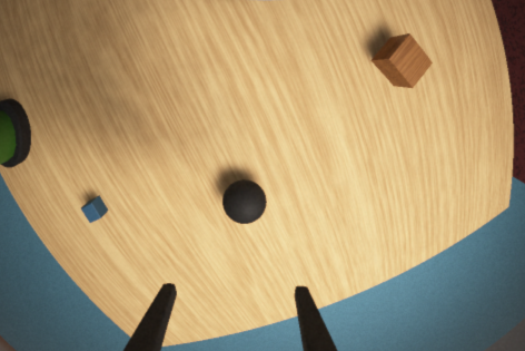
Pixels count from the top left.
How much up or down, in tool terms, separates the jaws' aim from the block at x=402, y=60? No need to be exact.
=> Approximately 0.14 m up.
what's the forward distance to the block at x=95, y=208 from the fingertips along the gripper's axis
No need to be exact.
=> About 0.12 m, forward only.
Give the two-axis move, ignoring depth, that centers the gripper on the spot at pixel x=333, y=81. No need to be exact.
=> Translate 0.09 m to the right and 0.11 m up.
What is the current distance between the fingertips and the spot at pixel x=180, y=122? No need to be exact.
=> 0.17 m in a straight line.
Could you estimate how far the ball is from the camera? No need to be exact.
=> 0.22 m from the camera.
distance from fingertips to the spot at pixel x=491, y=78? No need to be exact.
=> The fingertips are 0.39 m from the spot at pixel x=491, y=78.
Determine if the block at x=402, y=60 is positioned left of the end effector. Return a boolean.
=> False
